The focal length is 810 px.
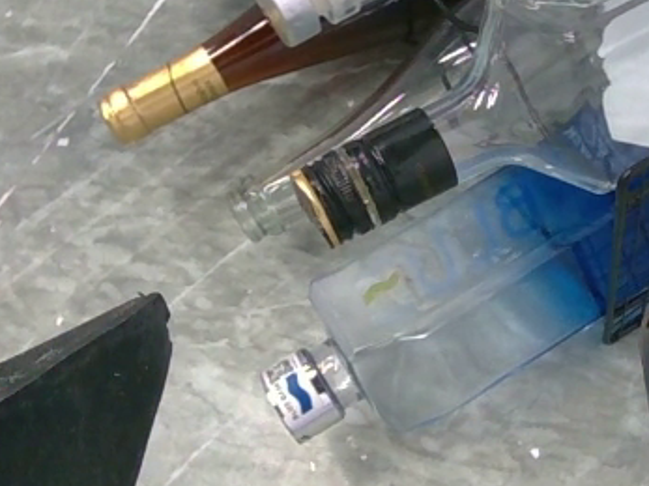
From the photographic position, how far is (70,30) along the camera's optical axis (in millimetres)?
557

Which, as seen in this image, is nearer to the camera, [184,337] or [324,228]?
[324,228]

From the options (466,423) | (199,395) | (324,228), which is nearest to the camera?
(324,228)

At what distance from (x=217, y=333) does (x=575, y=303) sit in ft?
0.609

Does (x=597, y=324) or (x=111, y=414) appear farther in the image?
(x=597, y=324)

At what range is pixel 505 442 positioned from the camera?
367mm

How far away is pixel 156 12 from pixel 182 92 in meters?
0.140

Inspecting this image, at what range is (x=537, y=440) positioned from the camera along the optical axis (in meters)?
0.363

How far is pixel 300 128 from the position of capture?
1.559ft

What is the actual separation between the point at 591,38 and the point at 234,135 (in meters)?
0.278

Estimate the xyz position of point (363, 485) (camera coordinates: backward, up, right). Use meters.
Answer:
(-0.376, -0.111, 0.019)

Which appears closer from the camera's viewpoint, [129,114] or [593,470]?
[593,470]

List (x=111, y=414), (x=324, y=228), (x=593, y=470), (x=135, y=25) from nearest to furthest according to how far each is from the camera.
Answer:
(x=111, y=414)
(x=324, y=228)
(x=593, y=470)
(x=135, y=25)

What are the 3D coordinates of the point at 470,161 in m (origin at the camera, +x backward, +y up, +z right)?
(-0.258, 0.026, 0.047)

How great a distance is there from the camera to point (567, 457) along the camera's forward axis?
35.6cm

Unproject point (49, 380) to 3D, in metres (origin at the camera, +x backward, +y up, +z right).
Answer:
(-0.112, -0.018, -0.035)

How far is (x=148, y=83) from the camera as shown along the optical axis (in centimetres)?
43.1

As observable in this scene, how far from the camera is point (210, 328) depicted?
1.419ft

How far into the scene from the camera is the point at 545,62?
9.83 inches

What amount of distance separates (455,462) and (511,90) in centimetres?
18.8

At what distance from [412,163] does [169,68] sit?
0.217m

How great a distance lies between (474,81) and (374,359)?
0.116m

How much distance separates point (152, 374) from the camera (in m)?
0.148
